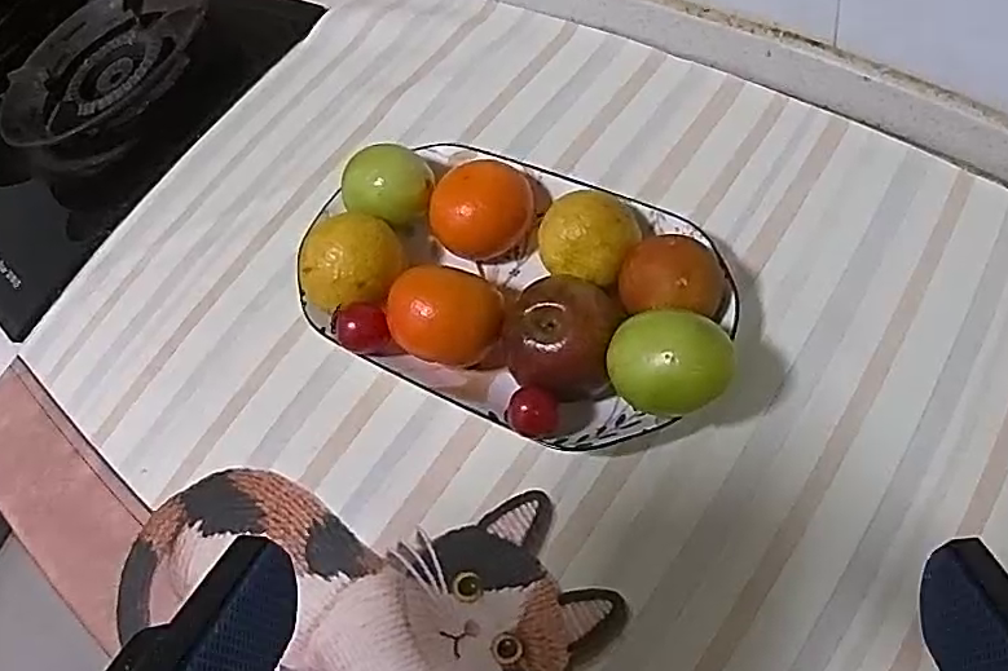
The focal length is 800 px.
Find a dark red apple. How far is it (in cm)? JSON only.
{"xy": [563, 321], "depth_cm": 39.4}
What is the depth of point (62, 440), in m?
0.467
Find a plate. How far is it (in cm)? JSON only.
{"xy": [593, 426], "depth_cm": 41.7}
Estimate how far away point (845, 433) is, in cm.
41.5
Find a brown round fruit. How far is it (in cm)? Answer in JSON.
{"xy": [672, 274], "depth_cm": 40.3}
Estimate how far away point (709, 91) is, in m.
0.554
